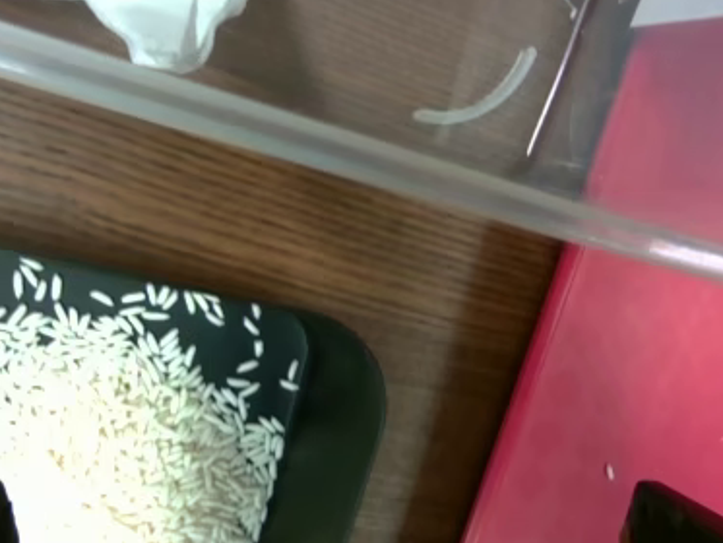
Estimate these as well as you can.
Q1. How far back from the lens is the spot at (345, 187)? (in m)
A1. 0.175

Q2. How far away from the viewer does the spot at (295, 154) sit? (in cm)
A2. 7.4

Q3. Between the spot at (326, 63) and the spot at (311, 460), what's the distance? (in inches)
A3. 4.4

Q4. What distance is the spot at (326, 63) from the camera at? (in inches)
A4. 6.5

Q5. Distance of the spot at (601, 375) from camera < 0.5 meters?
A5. Yes.

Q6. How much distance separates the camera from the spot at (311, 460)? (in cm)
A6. 18.3

